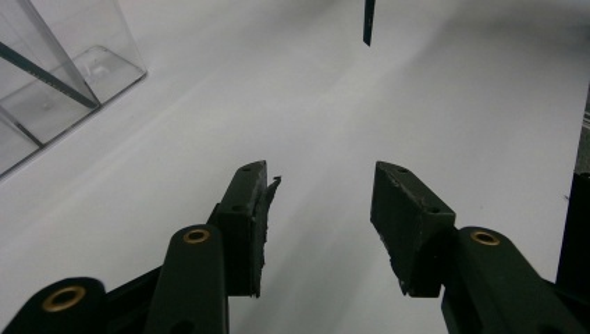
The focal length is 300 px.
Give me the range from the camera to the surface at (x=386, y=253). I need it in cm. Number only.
16.2
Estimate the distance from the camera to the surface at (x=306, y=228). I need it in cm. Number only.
16.7
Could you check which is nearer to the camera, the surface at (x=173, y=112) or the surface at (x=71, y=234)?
surface at (x=71, y=234)
